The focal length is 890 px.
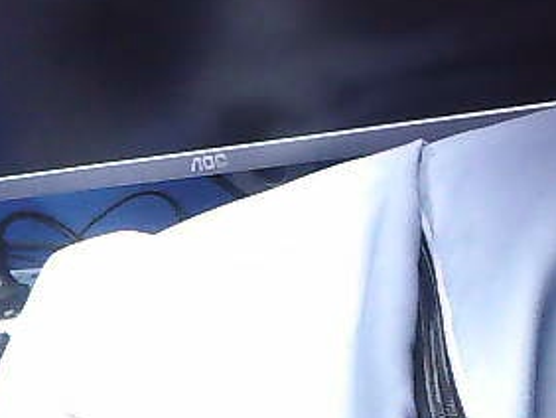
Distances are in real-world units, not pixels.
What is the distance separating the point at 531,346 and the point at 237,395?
0.397 ft

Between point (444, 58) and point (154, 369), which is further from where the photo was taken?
point (444, 58)

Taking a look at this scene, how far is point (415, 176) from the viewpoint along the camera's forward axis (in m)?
0.367

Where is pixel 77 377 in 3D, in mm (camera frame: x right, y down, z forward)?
(-85, 72, 386)

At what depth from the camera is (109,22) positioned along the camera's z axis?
526 mm

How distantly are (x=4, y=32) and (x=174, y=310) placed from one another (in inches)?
10.16

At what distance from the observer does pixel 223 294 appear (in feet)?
1.211

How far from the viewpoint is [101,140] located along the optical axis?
56.5cm

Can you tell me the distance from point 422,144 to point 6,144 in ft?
0.992

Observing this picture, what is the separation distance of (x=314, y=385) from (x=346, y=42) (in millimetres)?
254

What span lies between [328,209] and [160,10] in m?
0.212

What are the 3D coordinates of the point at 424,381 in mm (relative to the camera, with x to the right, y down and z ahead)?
(41, 48, 260)

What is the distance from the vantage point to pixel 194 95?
535 millimetres

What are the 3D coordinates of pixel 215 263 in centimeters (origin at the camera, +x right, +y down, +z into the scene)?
(-2.6, 2.3, 38.2)

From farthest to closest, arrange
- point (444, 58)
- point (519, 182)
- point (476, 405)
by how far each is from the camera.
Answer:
point (444, 58), point (519, 182), point (476, 405)

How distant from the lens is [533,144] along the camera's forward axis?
32.9 centimetres

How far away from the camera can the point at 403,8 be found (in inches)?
19.00

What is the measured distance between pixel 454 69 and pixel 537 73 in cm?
4.3

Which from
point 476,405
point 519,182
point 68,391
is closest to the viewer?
point 476,405

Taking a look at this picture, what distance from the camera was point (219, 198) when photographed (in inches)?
26.29

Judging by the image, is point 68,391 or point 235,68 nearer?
point 68,391

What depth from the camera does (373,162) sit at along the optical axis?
385 millimetres
